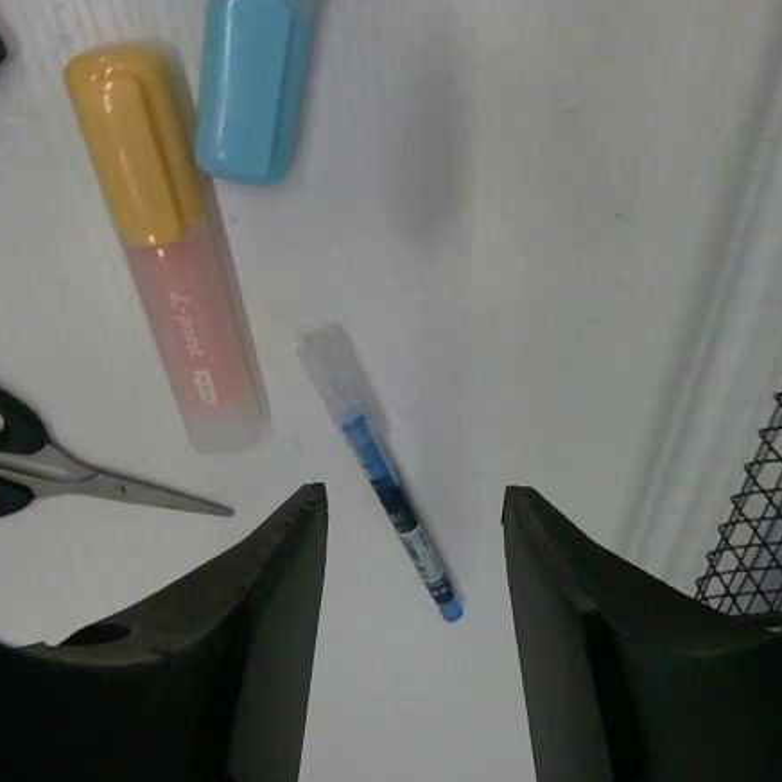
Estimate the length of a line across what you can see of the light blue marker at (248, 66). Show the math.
Actual size ~ 2.4 cm
Endpoints: (202, 62), (308, 72)
Size in pixels = sqrt((308 - 202)**2 + (72 - 62)**2) = 106 px
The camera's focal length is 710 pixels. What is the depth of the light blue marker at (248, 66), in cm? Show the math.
Distance from the camera = focal length * actual size / size in pixels = 710 * 2.4 / 106 = 16.1 cm
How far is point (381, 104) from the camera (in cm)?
18.3
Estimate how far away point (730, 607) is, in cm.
30.8
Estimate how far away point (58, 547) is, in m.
0.258
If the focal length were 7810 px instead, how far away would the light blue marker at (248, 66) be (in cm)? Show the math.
Distance from the camera = focal length * actual size / size in pixels = 7810 * 2.4 / 106 = 176.8 cm
